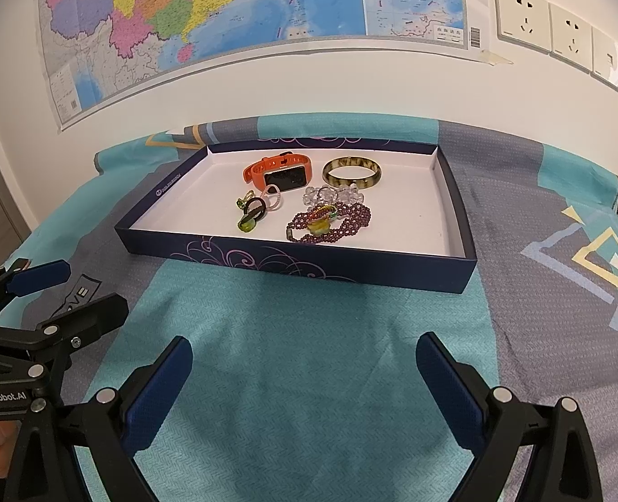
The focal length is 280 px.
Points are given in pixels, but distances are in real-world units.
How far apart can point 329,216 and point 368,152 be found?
0.425 feet

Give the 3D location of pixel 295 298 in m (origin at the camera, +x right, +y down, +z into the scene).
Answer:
(-0.009, 0.031, 0.177)

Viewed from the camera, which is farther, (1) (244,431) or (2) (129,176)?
(2) (129,176)

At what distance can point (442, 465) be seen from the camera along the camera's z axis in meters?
0.088

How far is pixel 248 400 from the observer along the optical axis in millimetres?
128

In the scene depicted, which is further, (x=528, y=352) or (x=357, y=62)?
(x=357, y=62)

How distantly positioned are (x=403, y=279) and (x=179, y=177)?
0.276 m

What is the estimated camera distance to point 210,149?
34.5 cm

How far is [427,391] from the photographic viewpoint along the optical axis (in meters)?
0.119

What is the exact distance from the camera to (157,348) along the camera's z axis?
154 millimetres

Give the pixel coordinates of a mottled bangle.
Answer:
(352,172)

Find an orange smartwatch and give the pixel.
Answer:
(276, 172)

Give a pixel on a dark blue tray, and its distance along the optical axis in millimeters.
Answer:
(301, 260), 177 millimeters

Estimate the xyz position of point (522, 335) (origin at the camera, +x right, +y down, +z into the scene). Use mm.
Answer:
(135, 52, 130)

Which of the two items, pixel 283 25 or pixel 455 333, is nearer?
pixel 455 333

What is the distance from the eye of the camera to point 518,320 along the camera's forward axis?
0.453 ft

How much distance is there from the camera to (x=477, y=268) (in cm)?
17.7

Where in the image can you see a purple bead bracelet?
(332,224)

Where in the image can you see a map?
[255,8]

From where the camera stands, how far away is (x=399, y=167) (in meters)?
0.291

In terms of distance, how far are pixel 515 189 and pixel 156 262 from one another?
38.1 cm

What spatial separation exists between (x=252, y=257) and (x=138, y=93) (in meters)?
0.459
